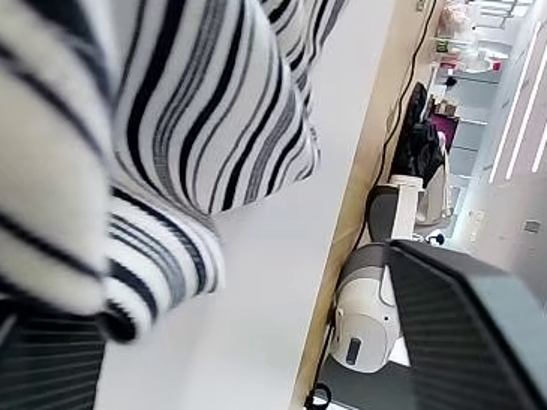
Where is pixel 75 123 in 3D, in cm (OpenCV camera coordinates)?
(-2.4, -1.0, 5.6)

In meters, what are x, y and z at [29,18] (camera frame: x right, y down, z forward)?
(-0.026, -0.020, 0.049)

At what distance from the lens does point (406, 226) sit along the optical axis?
56.2 cm

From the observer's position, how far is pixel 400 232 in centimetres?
55.5

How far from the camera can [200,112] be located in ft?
0.32

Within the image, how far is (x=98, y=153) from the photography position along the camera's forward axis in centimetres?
6.0

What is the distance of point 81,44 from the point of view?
5.3 cm

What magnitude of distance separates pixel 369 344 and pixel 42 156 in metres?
0.51

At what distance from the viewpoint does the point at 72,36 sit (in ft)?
0.17

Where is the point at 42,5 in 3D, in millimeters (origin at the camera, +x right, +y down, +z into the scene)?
(-25, -21, 49)

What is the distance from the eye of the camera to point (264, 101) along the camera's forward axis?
0.359 ft

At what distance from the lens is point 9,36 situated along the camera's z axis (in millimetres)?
49

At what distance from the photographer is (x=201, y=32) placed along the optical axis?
84mm
